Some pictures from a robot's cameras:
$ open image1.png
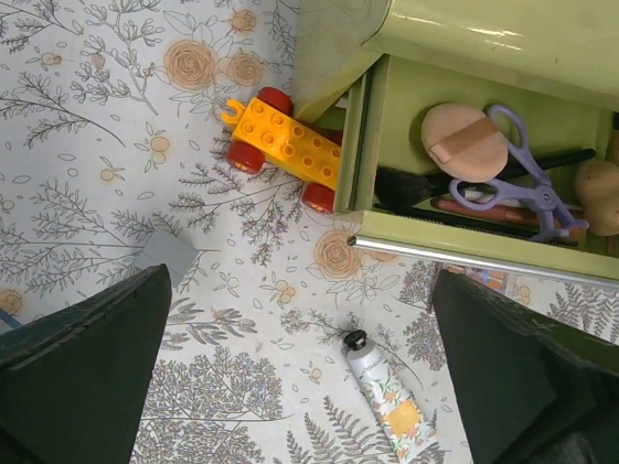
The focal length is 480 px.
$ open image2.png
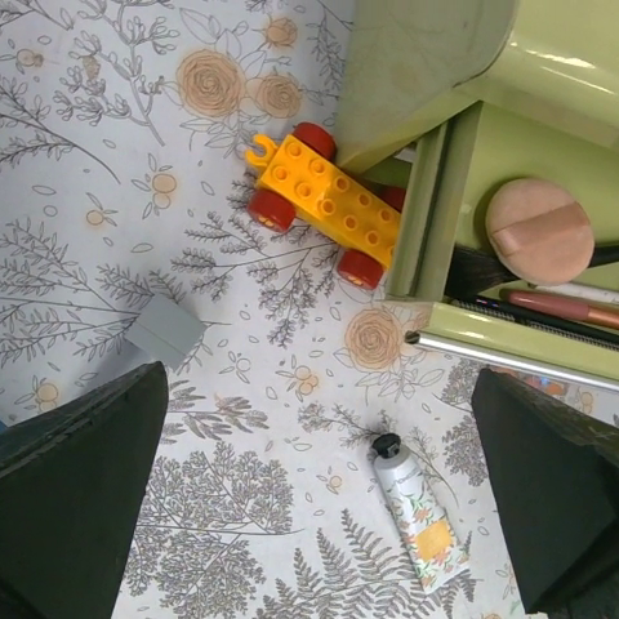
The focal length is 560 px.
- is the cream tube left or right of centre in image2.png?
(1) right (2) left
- (1)
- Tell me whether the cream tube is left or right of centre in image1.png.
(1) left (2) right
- (2)
